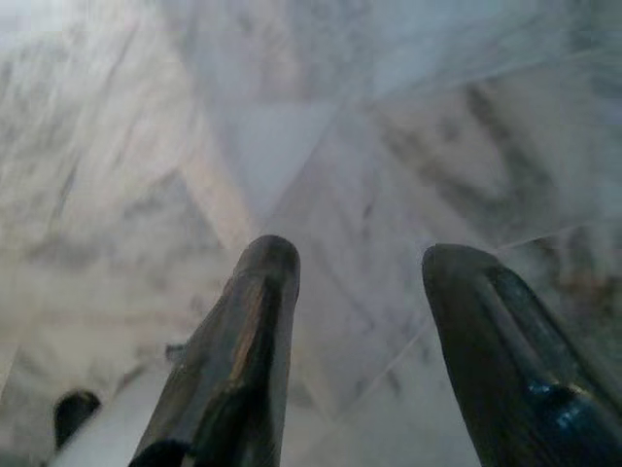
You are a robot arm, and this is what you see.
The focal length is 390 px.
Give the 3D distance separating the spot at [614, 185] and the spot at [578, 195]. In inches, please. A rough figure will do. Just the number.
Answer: 4
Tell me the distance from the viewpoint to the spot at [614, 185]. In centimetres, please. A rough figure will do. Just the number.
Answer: 88
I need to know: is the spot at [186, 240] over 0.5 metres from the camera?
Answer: yes
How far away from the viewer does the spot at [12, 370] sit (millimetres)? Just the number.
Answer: 610
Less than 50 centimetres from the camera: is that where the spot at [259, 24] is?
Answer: no
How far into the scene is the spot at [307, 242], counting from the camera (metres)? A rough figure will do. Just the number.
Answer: 0.67
